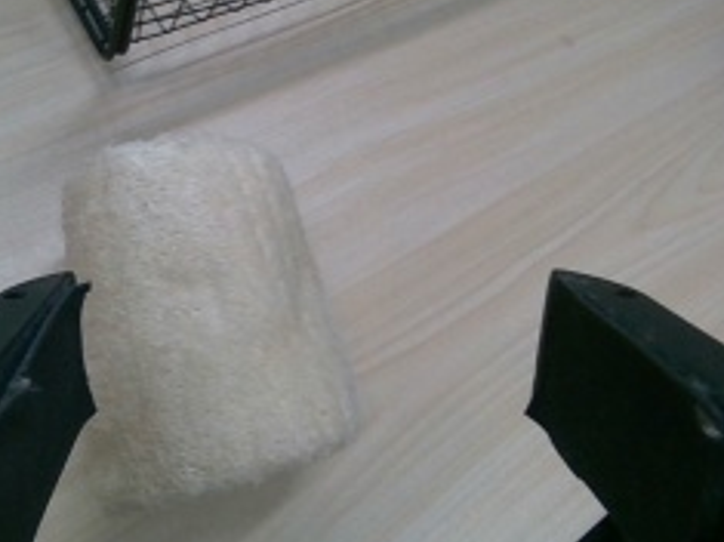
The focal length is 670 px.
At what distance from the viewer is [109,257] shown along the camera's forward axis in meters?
0.14

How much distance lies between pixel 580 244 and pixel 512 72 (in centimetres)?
7.3

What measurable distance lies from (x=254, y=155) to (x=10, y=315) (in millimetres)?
87

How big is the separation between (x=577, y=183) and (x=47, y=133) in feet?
0.65

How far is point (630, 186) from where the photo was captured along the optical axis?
288 mm

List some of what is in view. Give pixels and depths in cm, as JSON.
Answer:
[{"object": "loofah roll", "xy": [207, 318], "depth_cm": 13.5}]

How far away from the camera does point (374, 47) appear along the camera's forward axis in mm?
251

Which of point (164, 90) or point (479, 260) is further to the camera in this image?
point (479, 260)

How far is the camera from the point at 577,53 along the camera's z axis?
0.971ft

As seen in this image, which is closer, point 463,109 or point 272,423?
point 272,423

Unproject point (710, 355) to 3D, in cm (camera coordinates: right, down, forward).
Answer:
(3.9, 1.0, 8.3)

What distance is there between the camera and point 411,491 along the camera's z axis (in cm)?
21.3

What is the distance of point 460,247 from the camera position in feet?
0.80

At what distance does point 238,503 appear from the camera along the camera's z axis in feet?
0.62

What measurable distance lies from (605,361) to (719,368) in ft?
0.04

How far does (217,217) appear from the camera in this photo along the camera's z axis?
14.2 cm

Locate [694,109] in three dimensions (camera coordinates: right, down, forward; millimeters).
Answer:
(142, -70, 318)
